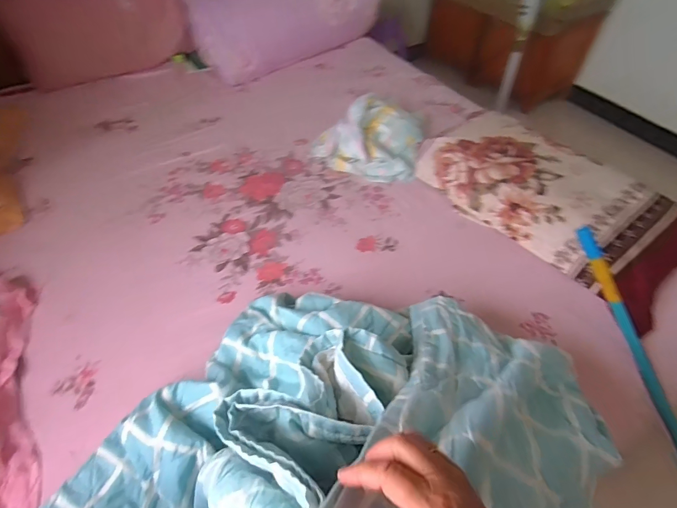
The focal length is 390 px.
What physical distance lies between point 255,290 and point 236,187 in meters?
0.360

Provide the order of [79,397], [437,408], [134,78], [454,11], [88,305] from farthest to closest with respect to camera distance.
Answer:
1. [454,11]
2. [134,78]
3. [88,305]
4. [79,397]
5. [437,408]

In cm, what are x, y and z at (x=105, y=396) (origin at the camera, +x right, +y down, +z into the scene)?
(-44.9, 27.5, 74.5)

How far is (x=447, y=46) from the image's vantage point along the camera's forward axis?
7.292 feet

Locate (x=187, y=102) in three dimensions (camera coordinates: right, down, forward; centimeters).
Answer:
(-54.0, -54.0, 138.1)

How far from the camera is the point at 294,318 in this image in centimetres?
73.7

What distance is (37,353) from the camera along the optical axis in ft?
2.591

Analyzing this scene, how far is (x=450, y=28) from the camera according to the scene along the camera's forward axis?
7.009 ft

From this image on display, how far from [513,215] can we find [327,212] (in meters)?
0.460

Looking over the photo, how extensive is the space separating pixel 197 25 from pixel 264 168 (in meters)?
0.693

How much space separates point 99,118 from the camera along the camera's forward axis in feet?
4.454

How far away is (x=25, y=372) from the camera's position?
0.765m

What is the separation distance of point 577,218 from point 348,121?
2.079 feet

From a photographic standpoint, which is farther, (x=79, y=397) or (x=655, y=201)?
(x=655, y=201)

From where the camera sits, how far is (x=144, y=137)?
1.266 meters

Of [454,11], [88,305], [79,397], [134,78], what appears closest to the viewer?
[79,397]

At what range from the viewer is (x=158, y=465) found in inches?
23.90

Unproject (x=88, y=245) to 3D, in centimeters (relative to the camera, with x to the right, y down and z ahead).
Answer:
(-63.1, -2.2, 97.5)

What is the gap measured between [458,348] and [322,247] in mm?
447

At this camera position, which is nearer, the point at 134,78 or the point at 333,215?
the point at 333,215

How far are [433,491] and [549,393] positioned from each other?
354mm

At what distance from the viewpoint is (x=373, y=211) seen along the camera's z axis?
1.009 metres

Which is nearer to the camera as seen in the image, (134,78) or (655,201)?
(655,201)
